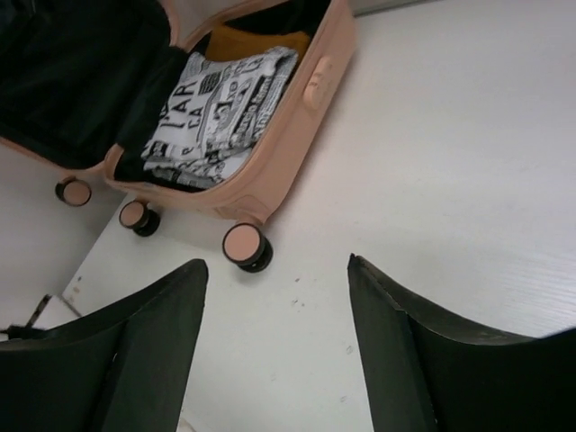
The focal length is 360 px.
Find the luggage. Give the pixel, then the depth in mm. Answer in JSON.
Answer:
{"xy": [297, 135], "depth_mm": 460}

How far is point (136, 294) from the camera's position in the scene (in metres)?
0.102

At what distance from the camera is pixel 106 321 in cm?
8.2

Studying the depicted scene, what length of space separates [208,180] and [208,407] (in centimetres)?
29.9

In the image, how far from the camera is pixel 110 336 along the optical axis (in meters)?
0.072

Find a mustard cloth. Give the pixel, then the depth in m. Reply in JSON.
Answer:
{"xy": [256, 41], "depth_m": 0.590}

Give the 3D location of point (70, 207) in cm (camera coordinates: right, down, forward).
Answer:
(-46.7, -2.4, 75.1)

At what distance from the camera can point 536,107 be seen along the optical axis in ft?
1.232

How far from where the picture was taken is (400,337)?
3.20 inches

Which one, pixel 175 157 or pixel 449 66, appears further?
pixel 175 157

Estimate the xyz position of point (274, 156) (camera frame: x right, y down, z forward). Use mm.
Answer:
(-19, -76, 433)

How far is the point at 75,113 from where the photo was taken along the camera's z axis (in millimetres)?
649

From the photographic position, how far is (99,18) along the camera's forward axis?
25.70 inches

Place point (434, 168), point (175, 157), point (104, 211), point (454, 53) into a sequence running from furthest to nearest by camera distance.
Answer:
point (104, 211), point (175, 157), point (454, 53), point (434, 168)

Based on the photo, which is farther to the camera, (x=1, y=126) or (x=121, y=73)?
(x=121, y=73)

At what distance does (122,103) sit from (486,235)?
674 millimetres

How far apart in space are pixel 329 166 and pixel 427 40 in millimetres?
237

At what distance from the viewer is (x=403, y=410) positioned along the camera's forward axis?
0.264 feet

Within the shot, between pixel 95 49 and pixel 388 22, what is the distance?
530 millimetres
